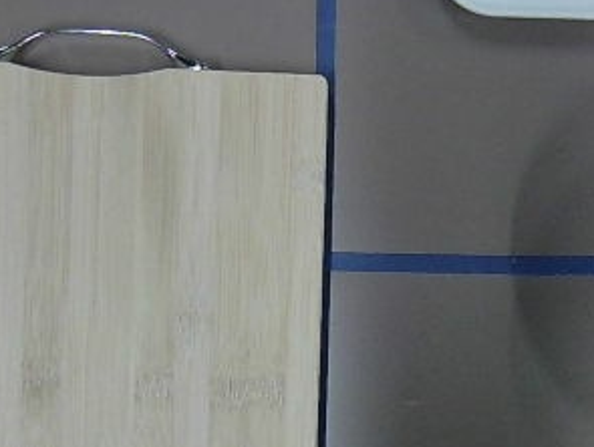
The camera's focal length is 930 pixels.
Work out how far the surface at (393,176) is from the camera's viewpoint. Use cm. I'd say 48.5 cm.
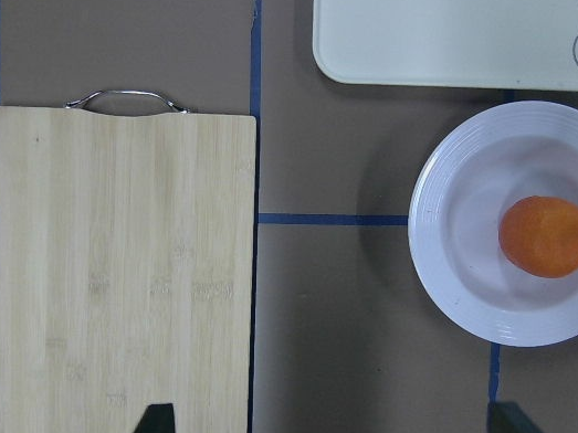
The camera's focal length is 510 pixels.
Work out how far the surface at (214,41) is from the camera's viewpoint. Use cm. I'd say 47.9 cm.
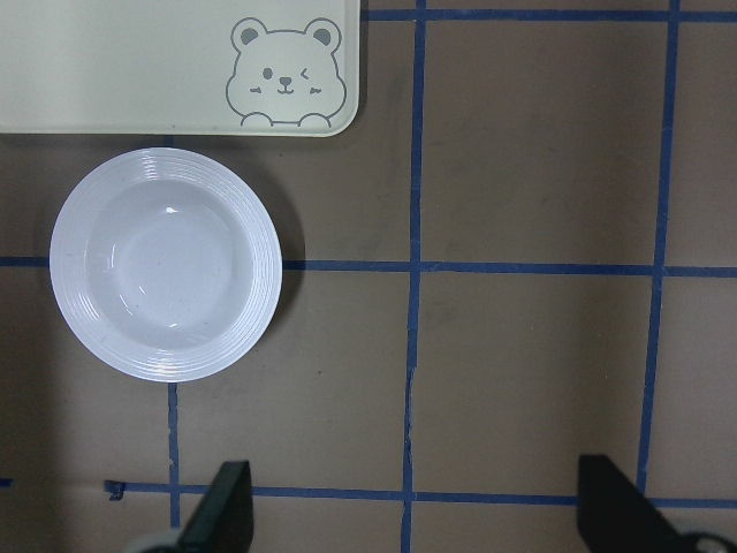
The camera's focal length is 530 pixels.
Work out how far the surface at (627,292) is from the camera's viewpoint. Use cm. I'd say 52.4 cm.
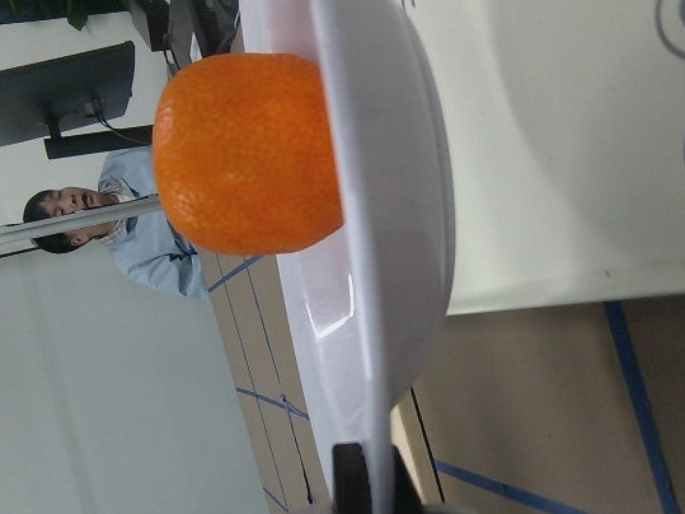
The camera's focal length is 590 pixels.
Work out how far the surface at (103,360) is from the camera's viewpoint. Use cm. I'd say 219.9 cm.
